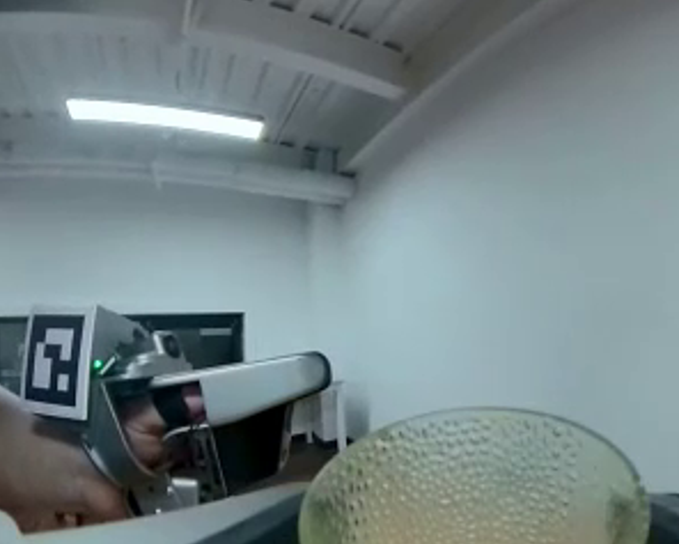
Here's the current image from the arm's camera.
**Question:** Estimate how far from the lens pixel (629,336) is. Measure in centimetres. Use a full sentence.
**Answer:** The z-distance from the camera to pixel (629,336) is 83.7 cm.

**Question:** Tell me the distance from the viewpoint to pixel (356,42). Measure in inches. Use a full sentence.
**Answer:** Pixel (356,42) sits 77.8 in from the camera.

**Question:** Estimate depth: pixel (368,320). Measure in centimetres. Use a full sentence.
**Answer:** The depth of pixel (368,320) is 266.5 cm.

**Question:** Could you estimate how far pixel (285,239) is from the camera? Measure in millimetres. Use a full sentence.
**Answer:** The z-distance from the camera to pixel (285,239) is 3604 mm.

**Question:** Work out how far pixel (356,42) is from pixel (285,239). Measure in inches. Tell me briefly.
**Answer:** Straight-line distance, pixel (356,42) to pixel (285,239): 79.2 in.

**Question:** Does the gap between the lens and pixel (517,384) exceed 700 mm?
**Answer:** Yes

